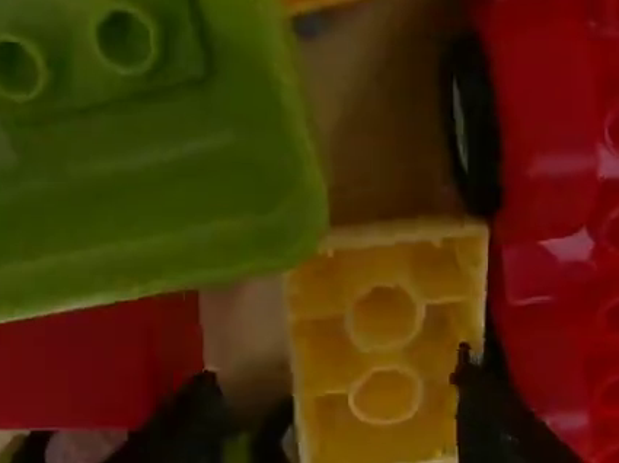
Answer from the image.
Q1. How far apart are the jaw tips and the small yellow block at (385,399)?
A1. 0.8 cm

